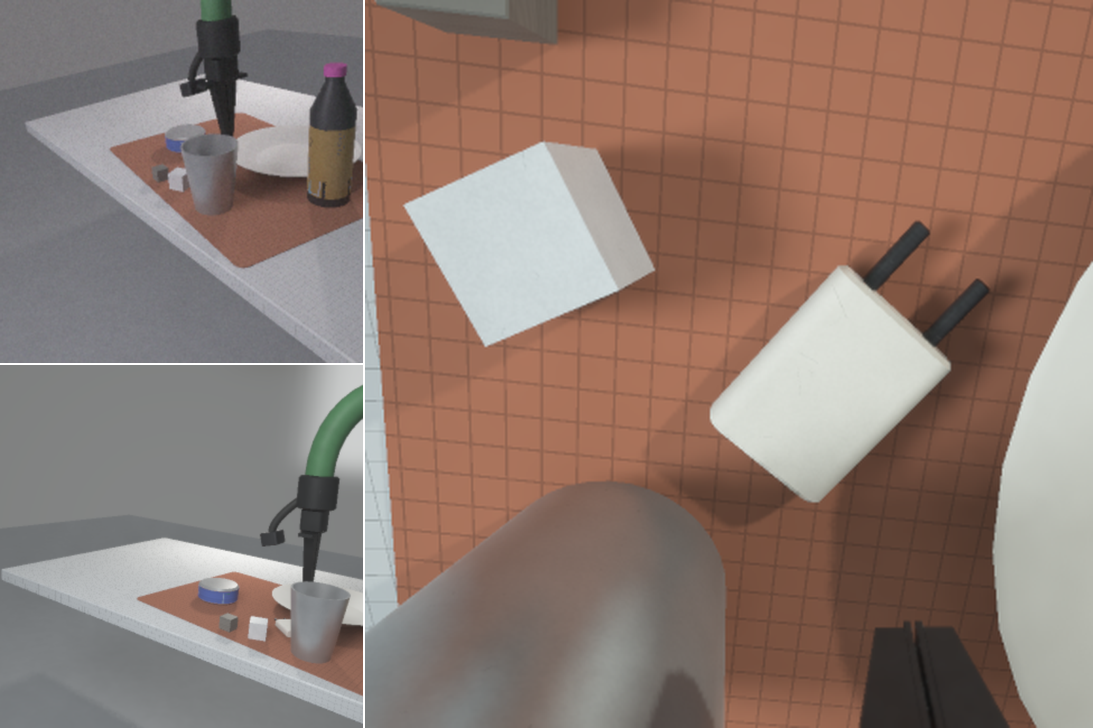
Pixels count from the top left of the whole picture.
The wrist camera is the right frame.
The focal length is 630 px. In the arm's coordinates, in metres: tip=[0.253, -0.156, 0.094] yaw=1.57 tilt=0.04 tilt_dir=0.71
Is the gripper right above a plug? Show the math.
Plug: at (837, 376)
Where the gripper would land: (866, 446)
Gap right in the image ≈ -0.007 m
Gap up in the image ≈ 0.023 m
Image right, in the arm's axes = (cos(yaw), sin(yaw)) = (cos(1.57), sin(1.57)) = (0.001, 1.000)
Image up, in the arm's axes = (-sin(yaw), cos(yaw)) = (-1.000, 0.001)
Move = gap right * image right + gap up * image up = -0.007 * (0.001, 1.000) + 0.023 * (-1.000, 0.001) = (-0.023, -0.007) m
New position = tip + move = (0.253, -0.156) + (-0.023, -0.007) = (0.230, -0.163) m
Distance to move = sqrt((-0.023)^2 + (-0.007)^2) = 0.024 m
Lined up (within 0.02 m)? 0.024 >= 0.02, so no
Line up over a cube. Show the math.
Cube: at (530, 237)
Where the gripper would land: (866, 446)
Gap right in the image ≈ -0.064 m
Gap up in the image ≈ 0.056 m
Image right, in the arm's axes = (cos(yaw), sin(yaw)) = (cos(1.57), sin(1.57)) = (0.001, 1.000)
Image up, in the arm's axes = (-sin(yaw), cos(yaw)) = (-1.000, 0.001)
Move = gap right * image right + gap up * image up = -0.064 * (0.001, 1.000) + 0.056 * (-1.000, 0.001) = (-0.056, -0.064) m
New position = tip + move = (0.253, -0.156) + (-0.056, -0.064) = (0.197, -0.220) m
Distance to move = sqrt((-0.056)^2 + (-0.064)^2) = 0.085 m
Lined up already (within 0.02 m)? 0.085 >= 0.02, so no
